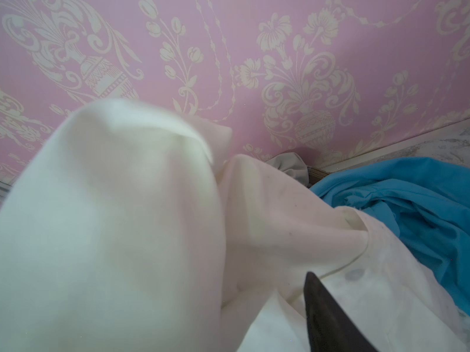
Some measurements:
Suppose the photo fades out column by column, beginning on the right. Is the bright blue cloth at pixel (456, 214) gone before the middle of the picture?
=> Yes
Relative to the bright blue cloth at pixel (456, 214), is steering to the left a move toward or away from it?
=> Away from
